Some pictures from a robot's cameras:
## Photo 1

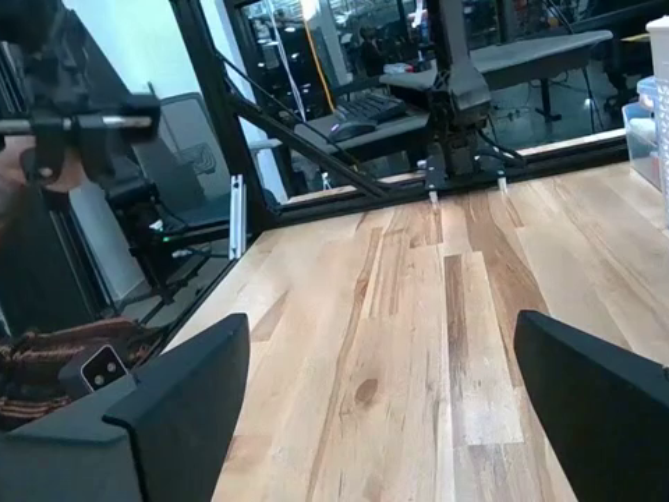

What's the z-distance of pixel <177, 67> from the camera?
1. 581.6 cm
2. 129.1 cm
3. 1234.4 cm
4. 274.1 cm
4. 274.1 cm
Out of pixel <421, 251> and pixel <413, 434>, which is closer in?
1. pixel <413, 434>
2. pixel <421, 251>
1. pixel <413, 434>
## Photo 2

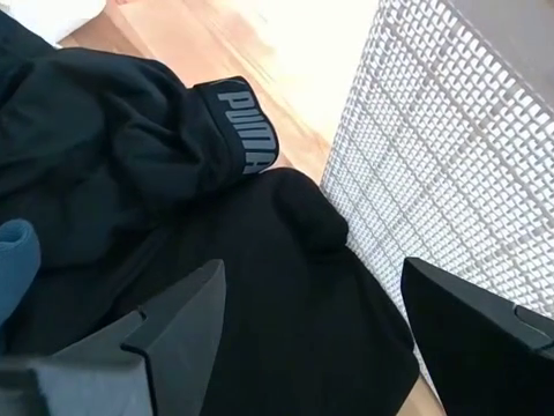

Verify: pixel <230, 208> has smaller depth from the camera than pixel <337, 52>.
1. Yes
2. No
1. Yes
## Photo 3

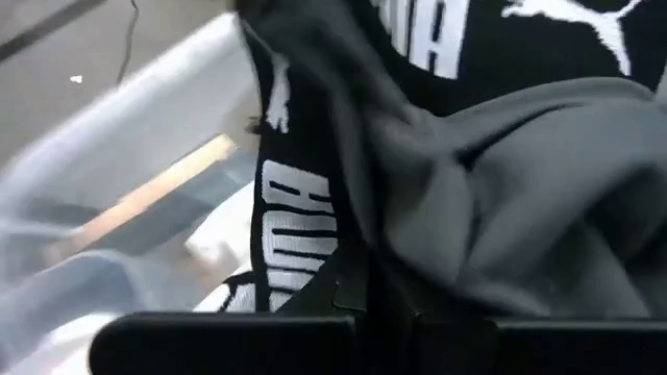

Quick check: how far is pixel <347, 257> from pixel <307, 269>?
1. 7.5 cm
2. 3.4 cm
2. 3.4 cm
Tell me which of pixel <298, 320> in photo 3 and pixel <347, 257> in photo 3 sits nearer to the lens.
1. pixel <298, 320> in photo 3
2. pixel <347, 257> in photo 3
1. pixel <298, 320> in photo 3
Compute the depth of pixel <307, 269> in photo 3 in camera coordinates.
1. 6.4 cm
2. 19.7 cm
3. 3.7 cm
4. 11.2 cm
4. 11.2 cm
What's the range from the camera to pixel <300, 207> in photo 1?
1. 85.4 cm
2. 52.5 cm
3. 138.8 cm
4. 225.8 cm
1. 85.4 cm
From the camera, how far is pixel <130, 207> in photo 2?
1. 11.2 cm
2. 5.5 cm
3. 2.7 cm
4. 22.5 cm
4. 22.5 cm
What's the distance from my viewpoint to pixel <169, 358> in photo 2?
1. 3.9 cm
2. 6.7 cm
2. 6.7 cm
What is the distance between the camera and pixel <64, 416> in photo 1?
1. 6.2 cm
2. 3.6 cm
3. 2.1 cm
1. 6.2 cm
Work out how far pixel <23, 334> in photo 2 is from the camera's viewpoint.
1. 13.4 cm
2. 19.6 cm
2. 19.6 cm
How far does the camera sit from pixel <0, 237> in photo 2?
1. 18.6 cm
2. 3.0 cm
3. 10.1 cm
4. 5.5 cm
1. 18.6 cm
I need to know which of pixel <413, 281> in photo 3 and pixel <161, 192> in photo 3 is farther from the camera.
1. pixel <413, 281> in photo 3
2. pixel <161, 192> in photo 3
2. pixel <161, 192> in photo 3
